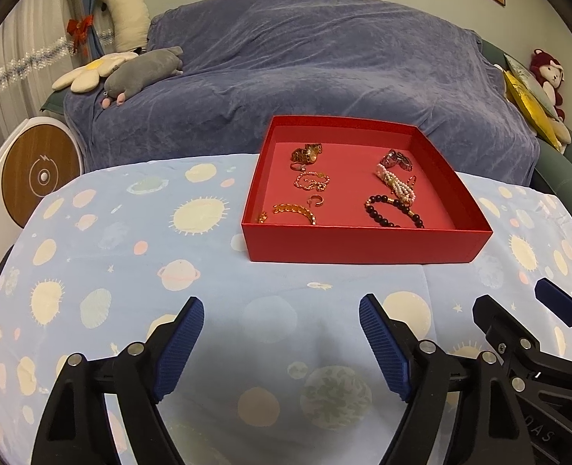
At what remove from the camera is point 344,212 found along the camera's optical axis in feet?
0.856

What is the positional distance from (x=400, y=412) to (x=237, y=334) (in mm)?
142

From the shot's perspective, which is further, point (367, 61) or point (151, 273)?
point (367, 61)

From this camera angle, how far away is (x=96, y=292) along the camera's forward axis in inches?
7.42

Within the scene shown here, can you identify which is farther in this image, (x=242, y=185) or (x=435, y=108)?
(x=435, y=108)

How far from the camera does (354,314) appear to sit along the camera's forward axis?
18.1cm

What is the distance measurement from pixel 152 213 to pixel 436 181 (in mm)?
383

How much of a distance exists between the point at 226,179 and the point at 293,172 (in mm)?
91

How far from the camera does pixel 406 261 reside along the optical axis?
206 millimetres

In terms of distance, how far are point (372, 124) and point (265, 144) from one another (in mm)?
186

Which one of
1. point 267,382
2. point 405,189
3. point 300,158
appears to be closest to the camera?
point 267,382

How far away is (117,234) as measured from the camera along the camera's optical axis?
24.4cm

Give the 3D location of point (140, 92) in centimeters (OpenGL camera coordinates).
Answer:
(-63.0, 61.6, -76.3)

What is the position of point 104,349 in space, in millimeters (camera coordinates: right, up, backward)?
(-165, -106, -150)

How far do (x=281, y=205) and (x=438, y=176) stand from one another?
0.724ft

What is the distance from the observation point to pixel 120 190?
1.005ft

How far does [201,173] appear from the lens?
0.322m

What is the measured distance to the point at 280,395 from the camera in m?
0.139

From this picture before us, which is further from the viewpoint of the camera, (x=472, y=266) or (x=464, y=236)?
(x=472, y=266)

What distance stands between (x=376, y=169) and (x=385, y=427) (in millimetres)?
298

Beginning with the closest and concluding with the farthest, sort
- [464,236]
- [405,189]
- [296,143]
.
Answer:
[464,236] → [405,189] → [296,143]

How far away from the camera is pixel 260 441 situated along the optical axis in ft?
0.376

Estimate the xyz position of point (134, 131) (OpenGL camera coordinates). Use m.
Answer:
(-0.599, 0.407, -0.741)
